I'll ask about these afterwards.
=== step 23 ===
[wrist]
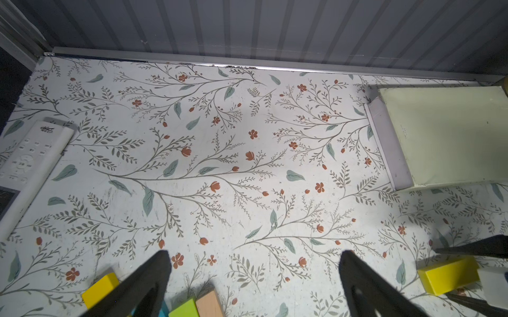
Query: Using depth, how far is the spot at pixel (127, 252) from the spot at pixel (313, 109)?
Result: The straight-line distance between the spot at pixel (127, 252) and the spot at pixel (313, 109) is 37.3 cm.
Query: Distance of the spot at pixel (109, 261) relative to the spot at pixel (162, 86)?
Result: The distance of the spot at pixel (162, 86) from the spot at pixel (109, 261) is about 27.2 cm.
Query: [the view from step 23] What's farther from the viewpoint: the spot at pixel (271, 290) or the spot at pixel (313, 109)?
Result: From the camera's viewpoint, the farther of the spot at pixel (271, 290) and the spot at pixel (313, 109) is the spot at pixel (313, 109).
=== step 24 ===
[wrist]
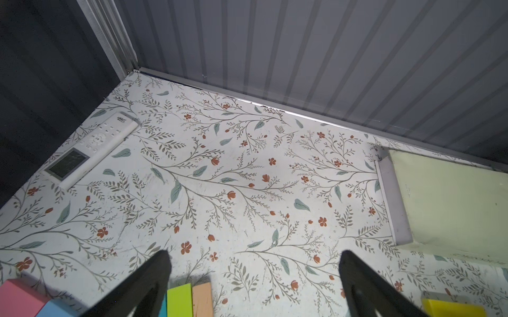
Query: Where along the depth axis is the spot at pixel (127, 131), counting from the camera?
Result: Relative to the camera, the spot at pixel (127, 131) sits at a depth of 35.0 cm.
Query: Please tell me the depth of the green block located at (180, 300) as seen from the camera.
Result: Relative to the camera, the green block located at (180, 300) sits at a depth of 23.2 cm.
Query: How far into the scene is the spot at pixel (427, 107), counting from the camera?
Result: Judging by eye, the spot at pixel (427, 107) is 41.2 cm from the camera.
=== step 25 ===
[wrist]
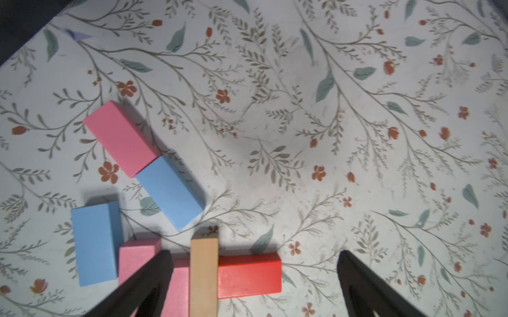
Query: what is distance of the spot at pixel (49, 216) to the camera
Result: Measured from the camera, the spot at pixel (49, 216) is 15.6 cm away.
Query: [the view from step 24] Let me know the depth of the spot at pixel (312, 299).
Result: Seen from the camera, the spot at pixel (312, 299) lies at a depth of 26.2 cm.
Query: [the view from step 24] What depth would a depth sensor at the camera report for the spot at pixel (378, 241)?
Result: The distance between the lens and the spot at pixel (378, 241) is 31.6 cm.
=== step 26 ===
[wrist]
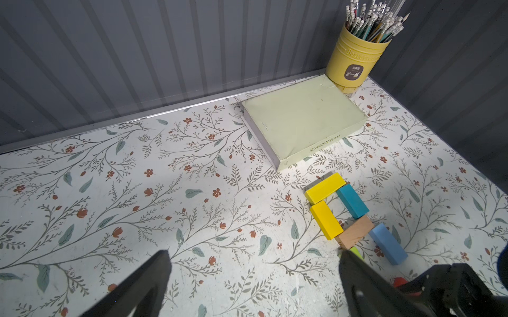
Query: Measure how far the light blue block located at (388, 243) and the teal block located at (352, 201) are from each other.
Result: Taking depth into account, the light blue block located at (388, 243) and the teal block located at (352, 201) are 8.4 cm apart.
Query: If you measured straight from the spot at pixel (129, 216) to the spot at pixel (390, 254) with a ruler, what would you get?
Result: A straight line from the spot at pixel (129, 216) to the spot at pixel (390, 254) would be 45.6 cm long.
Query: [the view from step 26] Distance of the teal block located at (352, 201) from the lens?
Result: The camera is separated from the teal block located at (352, 201) by 35.0 cm.
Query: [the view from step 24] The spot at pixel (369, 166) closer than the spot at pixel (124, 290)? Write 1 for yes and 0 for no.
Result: 0
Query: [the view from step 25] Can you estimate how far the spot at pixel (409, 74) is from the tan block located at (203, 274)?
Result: The distance from the tan block located at (203, 274) to the spot at pixel (409, 74) is 31.2 cm.
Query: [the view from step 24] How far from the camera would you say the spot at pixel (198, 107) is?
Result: The distance from the camera to the spot at pixel (198, 107) comes out to 42.0 cm.
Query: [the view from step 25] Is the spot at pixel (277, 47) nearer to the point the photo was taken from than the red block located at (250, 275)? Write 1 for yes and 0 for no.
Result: 0
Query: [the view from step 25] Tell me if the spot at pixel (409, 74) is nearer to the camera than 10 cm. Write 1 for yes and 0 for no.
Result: 0
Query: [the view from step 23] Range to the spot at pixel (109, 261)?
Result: The spot at pixel (109, 261) sits 23.3 cm from the camera.
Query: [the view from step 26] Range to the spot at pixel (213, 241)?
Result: The scene depth at the spot at pixel (213, 241) is 30.2 cm.
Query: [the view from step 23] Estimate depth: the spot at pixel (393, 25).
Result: Looking through the camera, the spot at pixel (393, 25) is about 34.9 cm away.
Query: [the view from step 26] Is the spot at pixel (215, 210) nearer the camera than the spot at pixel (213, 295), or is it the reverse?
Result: Weighing the spot at pixel (215, 210) against the spot at pixel (213, 295) for camera distance, the nearer is the spot at pixel (213, 295).
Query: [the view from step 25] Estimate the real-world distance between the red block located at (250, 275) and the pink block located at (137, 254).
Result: Going straight from the red block located at (250, 275) to the pink block located at (137, 254) covers 10.0 cm.
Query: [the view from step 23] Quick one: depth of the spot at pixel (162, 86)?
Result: The depth of the spot at pixel (162, 86) is 33.3 cm.
